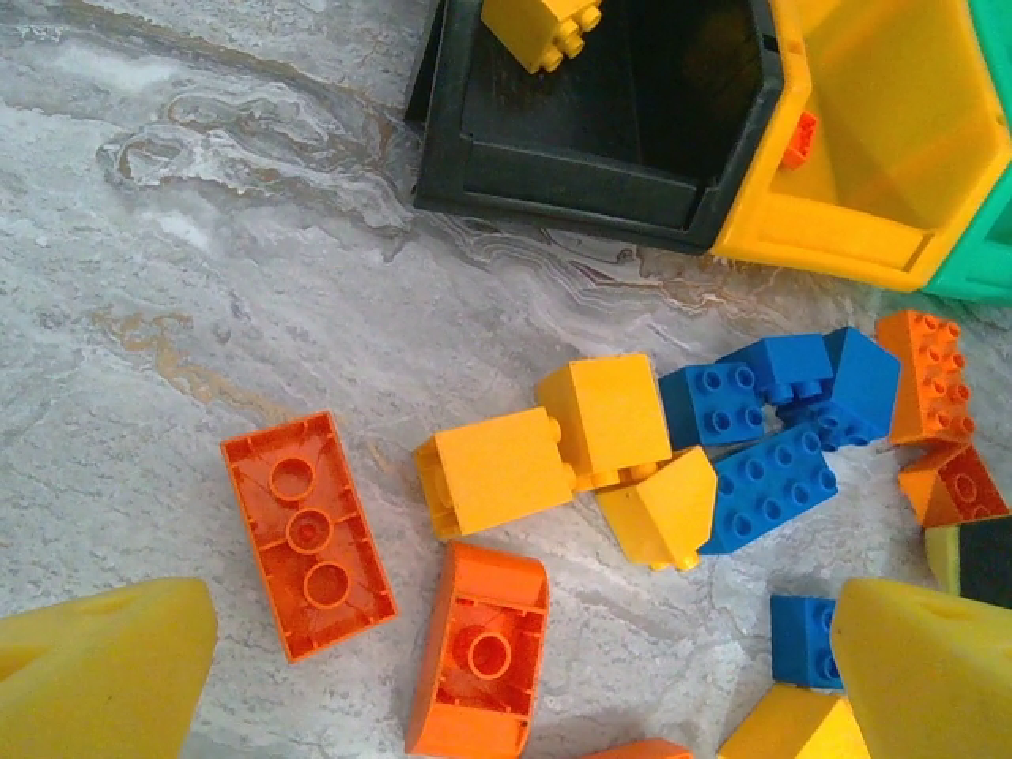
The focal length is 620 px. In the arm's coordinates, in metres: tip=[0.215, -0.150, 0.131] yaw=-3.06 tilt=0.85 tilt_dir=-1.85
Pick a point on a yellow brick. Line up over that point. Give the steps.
Yellow brick: at (490, 473)
Spot straight below the gripper: (398, 603)
Gap right in the image ≈ 0.024 m
Gap up in the image ≈ 0.037 m
Image right, in the arm's axes = (cos(yaw), sin(yaw)) = (cos(-3.06), sin(-3.06)) = (-0.997, -0.082)
Image up, in the arm's axes = (-sin(yaw), cos(yaw)) = (0.082, -0.997)
Move = gap right · image right + gap up · image up = 0.024 · (-0.997, -0.082) + 0.037 · (0.082, -0.997) = (-0.021, -0.039) m
New position = tip + move = (0.215, -0.150) + (-0.021, -0.039) = (0.194, -0.189) m
Distance to move = √((-0.021)² + (-0.039)²) = 0.044 m
Lined up to begin with (within 0.02 m)? 0.044 ≥ 0.02, so no
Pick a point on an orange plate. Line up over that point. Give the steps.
Orange plate: at (324, 577)
Spot straight below the gripper: (398, 603)
Gap right in the image ≈ -0.022 m
Gap up in the image ≈ 0.007 m
Image right, in the arm's axes = (cos(yaw), sin(yaw)) = (cos(-3.06), sin(-3.06)) = (-0.997, -0.082)
Image up, in the arm's axes = (-sin(yaw), cos(yaw)) = (0.082, -0.997)
Move = gap right · image right + gap up · image up = -0.022 · (-0.997, -0.082) + 0.007 · (0.082, -0.997) = (0.023, -0.005) m
New position = tip + move = (0.215, -0.150) + (0.023, -0.005) = (0.238, -0.155) m
Distance to move = √(0.023² + (-0.005)²) = 0.024 m
Lined up to begin with (within 0.02 m)? 0.024 ≥ 0.02, so no
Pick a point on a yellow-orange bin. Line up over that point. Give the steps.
Yellow-orange bin: at (911, 146)
Spot straight below the gripper: (398, 603)
Gap right in the image ≈ 0.223 m
Gap up in the image ≈ 0.200 m
Image right, in the arm's axes = (cos(yaw), sin(yaw)) = (cos(-3.06), sin(-3.06)) = (-0.997, -0.082)
Image up, in the arm's axes = (-sin(yaw), cos(yaw)) = (0.082, -0.997)
Move = gap right · image right + gap up · image up = 0.223 · (-0.997, -0.082) + 0.200 · (0.082, -0.997) = (-0.206, -0.218) m
New position = tip + move = (0.215, -0.150) + (-0.206, -0.218) = (0.009, -0.368) m
Distance to move = √((-0.206)² + (-0.218)²) = 0.300 m
Lined up to begin with (within 0.02 m)? 0.300 ≥ 0.02, so no
